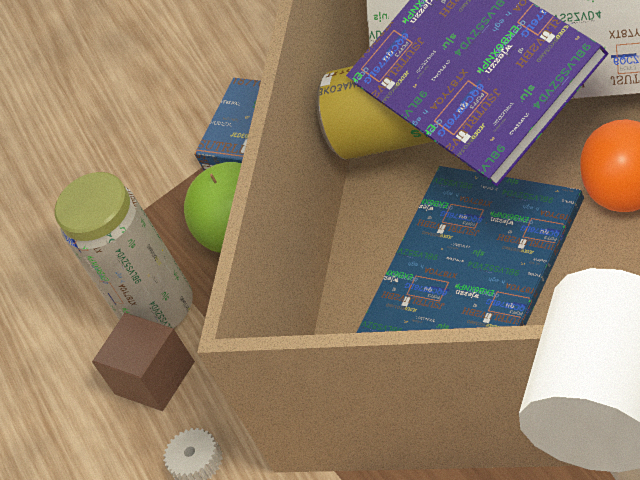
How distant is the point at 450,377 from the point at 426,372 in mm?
18

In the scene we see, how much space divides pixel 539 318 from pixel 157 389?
0.31m

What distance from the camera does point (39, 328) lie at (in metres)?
2.04

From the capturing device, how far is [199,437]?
1.90 m

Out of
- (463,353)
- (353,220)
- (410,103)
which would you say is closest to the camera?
(463,353)

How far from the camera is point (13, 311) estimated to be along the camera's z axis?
2066 millimetres

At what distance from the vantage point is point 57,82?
7.284 ft

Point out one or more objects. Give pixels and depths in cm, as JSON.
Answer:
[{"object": "block", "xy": [143, 361], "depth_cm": 191.7}, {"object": "jar", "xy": [122, 250], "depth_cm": 190.4}]

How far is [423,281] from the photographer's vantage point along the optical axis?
1921 mm

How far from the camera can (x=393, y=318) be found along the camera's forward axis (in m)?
1.91

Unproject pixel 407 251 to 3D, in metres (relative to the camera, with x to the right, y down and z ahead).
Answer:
(0.071, 0.009, 1.945)

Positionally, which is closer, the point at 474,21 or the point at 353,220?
the point at 474,21

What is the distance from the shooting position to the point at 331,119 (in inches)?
76.16

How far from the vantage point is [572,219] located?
192.0 cm

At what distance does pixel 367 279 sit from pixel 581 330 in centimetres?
62.9

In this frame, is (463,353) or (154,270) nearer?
(463,353)

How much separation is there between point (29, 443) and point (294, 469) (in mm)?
245

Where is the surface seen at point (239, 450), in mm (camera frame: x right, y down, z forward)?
(-64, 167, 1897)
